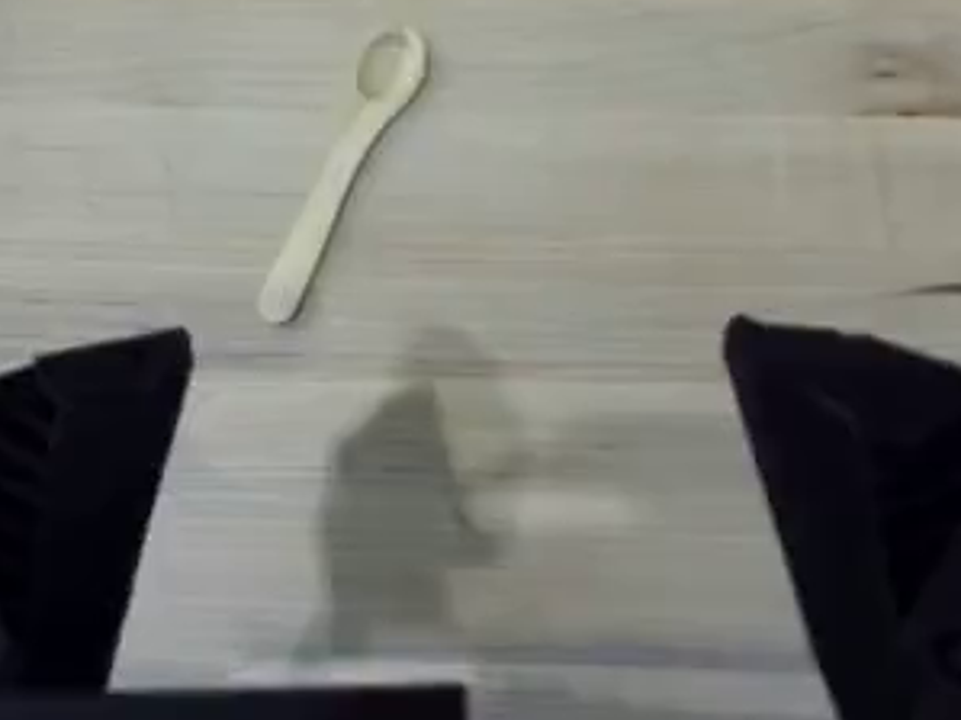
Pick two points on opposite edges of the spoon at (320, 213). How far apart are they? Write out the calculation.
Real size ≈ 11.1 cm
Endpoints: (267, 321), (412, 30)
Size in pixels = √((412 − 267)² + (321 − 30)²) = 325 px
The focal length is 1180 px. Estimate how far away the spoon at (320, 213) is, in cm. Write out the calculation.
Distance from the camera = focal length × real size ÷ size in pixels = 1180 × 11.1 ÷ 325 = 40.3 cm
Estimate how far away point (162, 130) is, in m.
0.41
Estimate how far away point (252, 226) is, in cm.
39.6
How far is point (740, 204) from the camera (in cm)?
39.1
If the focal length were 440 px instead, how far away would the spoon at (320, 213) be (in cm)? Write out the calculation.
Distance from the camera = focal length × real size ÷ size in pixels = 440 × 11.1 ÷ 325 = 15.0 cm
